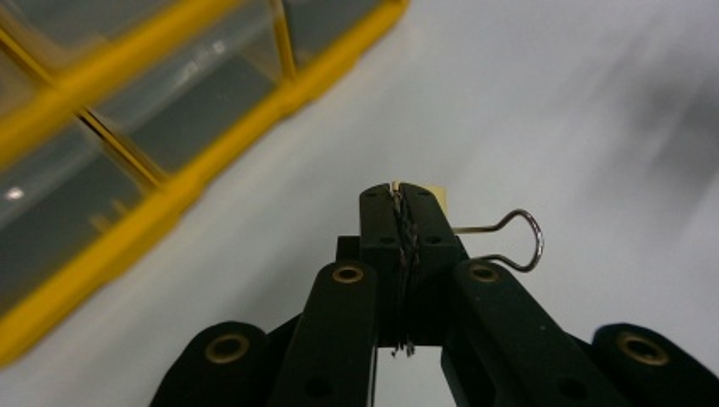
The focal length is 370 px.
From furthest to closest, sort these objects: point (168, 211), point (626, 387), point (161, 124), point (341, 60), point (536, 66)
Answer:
point (536, 66) > point (341, 60) > point (168, 211) > point (161, 124) > point (626, 387)

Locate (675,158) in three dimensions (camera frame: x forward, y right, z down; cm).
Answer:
(28.7, 24.9, -3.6)

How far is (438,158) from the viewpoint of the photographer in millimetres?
281

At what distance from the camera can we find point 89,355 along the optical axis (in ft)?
0.717

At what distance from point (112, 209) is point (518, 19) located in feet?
1.201

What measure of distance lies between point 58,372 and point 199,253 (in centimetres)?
10.1

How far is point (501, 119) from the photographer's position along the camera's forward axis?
0.297m

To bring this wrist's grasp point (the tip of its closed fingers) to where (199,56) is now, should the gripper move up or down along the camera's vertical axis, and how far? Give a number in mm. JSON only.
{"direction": "up", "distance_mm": 83}

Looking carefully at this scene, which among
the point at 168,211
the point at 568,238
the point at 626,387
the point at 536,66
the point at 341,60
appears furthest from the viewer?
the point at 536,66

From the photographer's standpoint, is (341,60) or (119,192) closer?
(119,192)

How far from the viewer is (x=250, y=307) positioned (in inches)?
9.18

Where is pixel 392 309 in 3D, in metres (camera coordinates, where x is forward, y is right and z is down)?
(0.085, 0.008, 0.024)

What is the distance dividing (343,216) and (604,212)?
0.624 ft

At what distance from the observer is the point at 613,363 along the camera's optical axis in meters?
0.056

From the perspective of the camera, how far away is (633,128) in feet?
0.978

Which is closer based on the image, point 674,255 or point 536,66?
point 674,255

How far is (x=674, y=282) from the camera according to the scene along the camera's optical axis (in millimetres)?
247

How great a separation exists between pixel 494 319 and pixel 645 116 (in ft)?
1.100

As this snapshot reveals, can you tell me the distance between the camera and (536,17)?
344 millimetres

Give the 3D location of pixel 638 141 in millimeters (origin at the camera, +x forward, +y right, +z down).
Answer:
(293, 224, -50)

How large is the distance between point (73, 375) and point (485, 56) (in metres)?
0.378

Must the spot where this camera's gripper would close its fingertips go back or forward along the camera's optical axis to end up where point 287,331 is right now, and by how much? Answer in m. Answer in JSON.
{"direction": "back", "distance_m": 0.045}

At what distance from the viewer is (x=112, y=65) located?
0.525 feet

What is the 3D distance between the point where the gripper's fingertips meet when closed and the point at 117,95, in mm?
144

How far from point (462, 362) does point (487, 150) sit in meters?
0.237

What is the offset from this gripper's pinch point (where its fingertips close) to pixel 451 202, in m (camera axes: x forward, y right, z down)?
(0.153, 0.057, -0.008)

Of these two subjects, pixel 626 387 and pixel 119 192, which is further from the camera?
pixel 119 192
